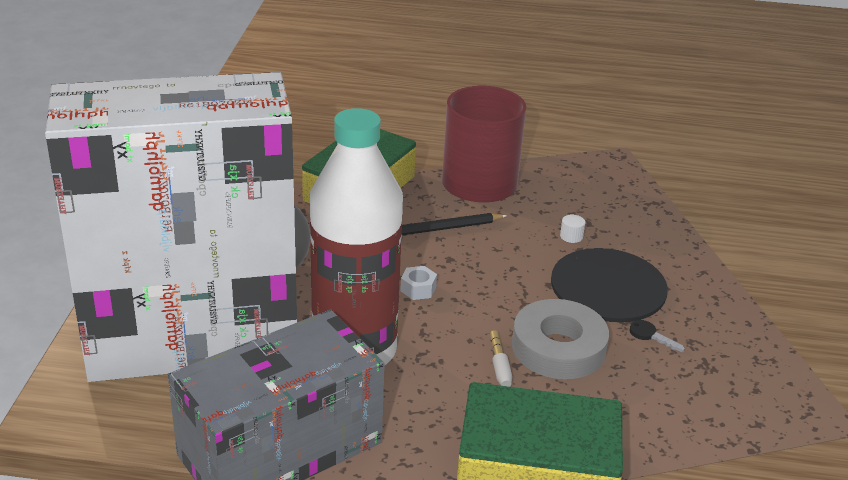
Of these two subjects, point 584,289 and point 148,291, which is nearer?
point 148,291

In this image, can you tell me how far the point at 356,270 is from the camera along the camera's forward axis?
76.2 centimetres

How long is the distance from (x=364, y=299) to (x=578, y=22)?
2.244ft

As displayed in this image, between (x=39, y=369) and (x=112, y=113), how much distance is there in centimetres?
21.8

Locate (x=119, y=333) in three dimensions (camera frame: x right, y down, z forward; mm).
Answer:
(-211, 65, 775)

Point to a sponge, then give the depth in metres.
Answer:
(539, 436), 0.719 metres

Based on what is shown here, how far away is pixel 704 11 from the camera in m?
1.391

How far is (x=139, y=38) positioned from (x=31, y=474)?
2456 mm

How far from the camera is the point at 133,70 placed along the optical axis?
113.90 inches

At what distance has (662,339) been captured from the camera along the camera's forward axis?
2.816 ft

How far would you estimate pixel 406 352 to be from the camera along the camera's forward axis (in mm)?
837

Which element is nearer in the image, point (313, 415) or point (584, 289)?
point (313, 415)

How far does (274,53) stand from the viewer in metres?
1.240

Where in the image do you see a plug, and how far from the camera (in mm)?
[500,361], 817 mm

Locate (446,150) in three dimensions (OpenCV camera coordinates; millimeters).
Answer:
(20, -81, 1007)

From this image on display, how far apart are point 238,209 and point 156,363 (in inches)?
5.56

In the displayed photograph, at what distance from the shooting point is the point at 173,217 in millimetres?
731

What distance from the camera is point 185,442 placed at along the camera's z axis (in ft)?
2.344
